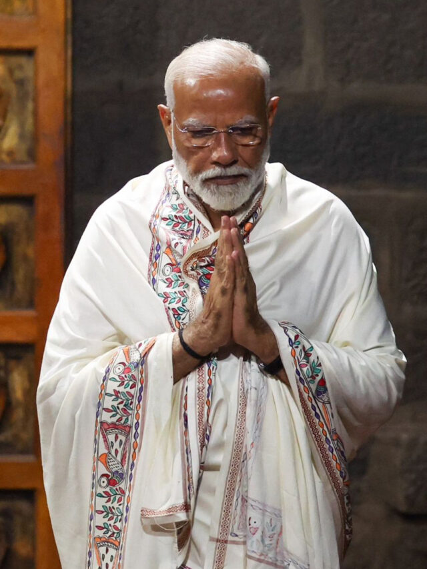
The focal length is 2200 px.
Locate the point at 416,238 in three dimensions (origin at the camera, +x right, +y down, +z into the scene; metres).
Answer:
(0.68, -0.15, 7.33)

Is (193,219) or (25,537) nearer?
(193,219)

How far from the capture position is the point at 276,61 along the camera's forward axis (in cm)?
725

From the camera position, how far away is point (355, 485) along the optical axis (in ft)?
24.2

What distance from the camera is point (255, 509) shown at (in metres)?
4.91

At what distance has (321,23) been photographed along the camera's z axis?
284 inches

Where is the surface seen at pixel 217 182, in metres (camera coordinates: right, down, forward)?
(0.01, -0.24, 5.12)

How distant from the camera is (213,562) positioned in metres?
4.91

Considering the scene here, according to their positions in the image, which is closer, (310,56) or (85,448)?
(85,448)

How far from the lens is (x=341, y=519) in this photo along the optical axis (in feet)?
16.9

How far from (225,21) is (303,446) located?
2.54 metres

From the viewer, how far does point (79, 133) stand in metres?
7.21

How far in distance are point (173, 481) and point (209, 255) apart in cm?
61

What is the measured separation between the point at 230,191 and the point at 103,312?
467 mm

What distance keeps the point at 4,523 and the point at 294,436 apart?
2305mm

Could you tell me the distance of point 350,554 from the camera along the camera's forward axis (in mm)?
7402

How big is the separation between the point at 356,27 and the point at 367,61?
12 centimetres

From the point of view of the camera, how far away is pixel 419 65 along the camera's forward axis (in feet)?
23.7

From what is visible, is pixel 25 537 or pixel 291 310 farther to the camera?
pixel 25 537

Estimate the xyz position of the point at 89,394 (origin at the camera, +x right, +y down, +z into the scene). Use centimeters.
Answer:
(-29, 26, 512)

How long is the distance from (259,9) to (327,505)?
2.63m
